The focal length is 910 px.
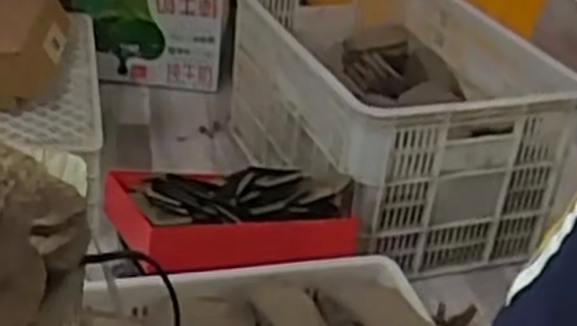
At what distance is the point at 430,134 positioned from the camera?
1.416 metres

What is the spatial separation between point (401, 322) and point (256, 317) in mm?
204

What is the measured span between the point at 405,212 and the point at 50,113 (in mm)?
637

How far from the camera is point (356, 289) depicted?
1.213 m

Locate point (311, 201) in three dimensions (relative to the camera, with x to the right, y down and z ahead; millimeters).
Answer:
(33, 57, 1347)

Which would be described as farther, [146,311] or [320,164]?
[320,164]

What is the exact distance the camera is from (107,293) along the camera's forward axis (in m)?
1.103

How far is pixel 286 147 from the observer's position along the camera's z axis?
1600 mm

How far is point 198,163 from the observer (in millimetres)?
1954

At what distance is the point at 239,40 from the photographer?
1774 mm

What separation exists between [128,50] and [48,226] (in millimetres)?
1484

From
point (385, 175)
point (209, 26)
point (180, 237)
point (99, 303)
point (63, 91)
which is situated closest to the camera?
point (99, 303)

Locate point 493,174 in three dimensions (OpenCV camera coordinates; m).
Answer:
(0.338, 0.018, 1.523)

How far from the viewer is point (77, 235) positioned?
1.993 feet

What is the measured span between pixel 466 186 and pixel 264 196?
377mm

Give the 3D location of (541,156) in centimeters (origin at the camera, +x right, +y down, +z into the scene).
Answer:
(42.2, -1.2, 154.5)

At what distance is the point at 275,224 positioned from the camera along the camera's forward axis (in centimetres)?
132.7

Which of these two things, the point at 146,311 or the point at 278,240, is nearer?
the point at 146,311

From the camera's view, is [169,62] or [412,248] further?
[169,62]

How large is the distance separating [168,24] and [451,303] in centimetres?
85.0

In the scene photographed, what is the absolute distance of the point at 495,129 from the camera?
1.480 metres

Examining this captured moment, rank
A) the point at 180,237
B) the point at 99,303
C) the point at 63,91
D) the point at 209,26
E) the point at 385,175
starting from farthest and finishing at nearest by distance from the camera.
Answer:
the point at 209,26, the point at 63,91, the point at 385,175, the point at 180,237, the point at 99,303

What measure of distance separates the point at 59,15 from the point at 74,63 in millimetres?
190
